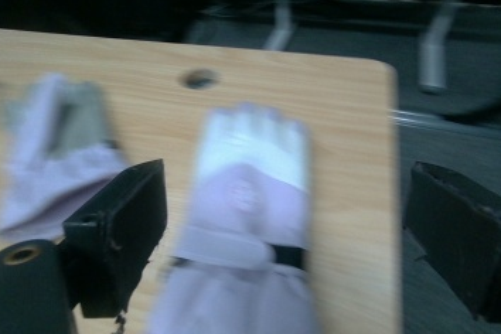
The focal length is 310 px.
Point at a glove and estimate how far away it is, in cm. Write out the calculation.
Pixel: (65, 160)
Edges: (11, 155), (128, 165)
Size in pixels = √((128 − 11)² + (165 − 155)²) = 117 px
Actual size ≈ 11.1 cm
Distance from the camera = focal length × actual size / size in pixels = 310 × 11.1 / 117 = 29.4 cm
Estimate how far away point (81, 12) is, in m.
1.33
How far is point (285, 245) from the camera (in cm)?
22.3
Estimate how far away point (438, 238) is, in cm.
8.1
